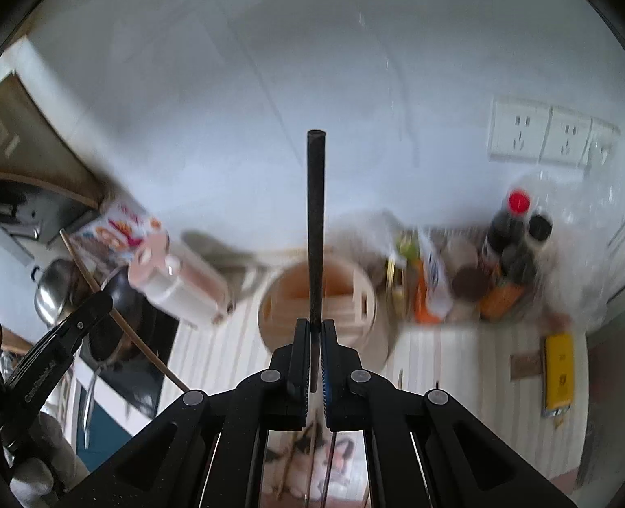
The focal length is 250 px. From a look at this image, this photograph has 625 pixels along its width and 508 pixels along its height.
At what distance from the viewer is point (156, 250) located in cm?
40.9

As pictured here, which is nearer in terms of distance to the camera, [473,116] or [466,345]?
[473,116]

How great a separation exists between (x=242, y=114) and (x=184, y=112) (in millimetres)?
88

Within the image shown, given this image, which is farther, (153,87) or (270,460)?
(270,460)

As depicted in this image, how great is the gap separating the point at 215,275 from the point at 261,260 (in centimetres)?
11.1

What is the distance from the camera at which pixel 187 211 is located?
18.17 inches

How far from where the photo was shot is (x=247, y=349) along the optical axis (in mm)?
488

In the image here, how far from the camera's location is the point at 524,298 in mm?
293

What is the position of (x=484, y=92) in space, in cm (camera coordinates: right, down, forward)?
(18.6, -17.8, 18.4)

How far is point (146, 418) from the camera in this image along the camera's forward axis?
454mm

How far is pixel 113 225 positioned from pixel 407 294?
0.747 m

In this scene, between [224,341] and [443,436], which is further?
[224,341]

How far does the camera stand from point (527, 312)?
300mm

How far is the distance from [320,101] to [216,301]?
38.7 cm

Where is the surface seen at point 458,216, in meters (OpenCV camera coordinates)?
(0.239, -0.063, 0.361)

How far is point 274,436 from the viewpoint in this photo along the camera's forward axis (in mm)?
370

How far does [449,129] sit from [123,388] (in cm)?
97.5

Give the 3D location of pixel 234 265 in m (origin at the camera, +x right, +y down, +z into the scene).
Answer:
(-0.194, 0.027, 0.607)

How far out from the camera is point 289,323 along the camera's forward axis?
0.273 meters

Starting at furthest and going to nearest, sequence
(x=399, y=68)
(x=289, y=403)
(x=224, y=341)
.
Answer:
1. (x=224, y=341)
2. (x=399, y=68)
3. (x=289, y=403)

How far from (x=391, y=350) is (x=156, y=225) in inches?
22.71

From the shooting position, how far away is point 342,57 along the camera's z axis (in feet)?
0.653

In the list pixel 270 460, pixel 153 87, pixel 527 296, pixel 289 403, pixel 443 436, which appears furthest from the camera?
pixel 270 460
